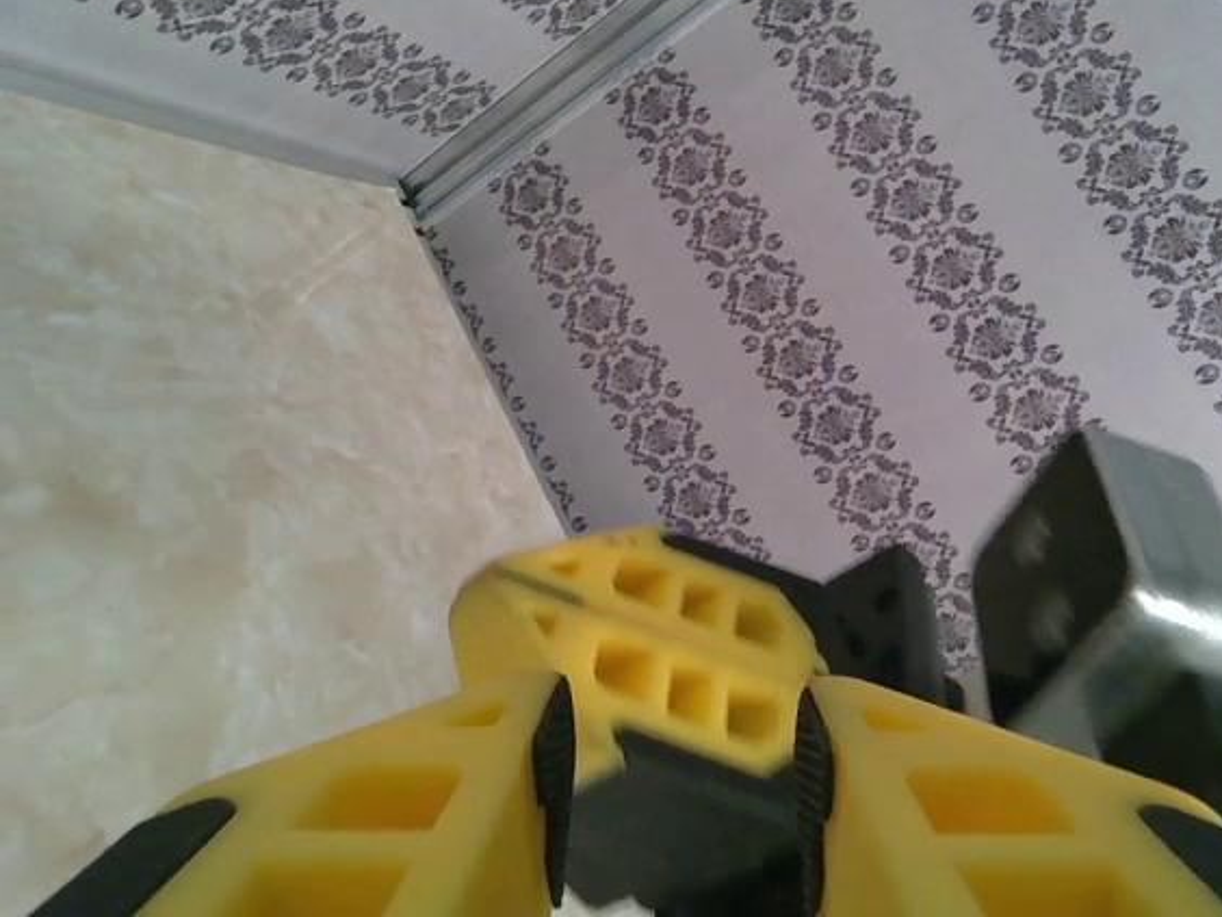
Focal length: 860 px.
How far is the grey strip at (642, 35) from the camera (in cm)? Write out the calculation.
Real size ~ 4.5 cm
Edges: (620, 5), (655, 52)
Size in pixels = sqrt((655 - 620)**2 + (52 - 5)**2) = 59 px
Distance = focal length * real size / size in pixels = 860 * 4.5 / 59 = 65.6 cm
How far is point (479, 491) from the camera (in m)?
0.584
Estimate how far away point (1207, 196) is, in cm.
57.0
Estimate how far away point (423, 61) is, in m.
0.623
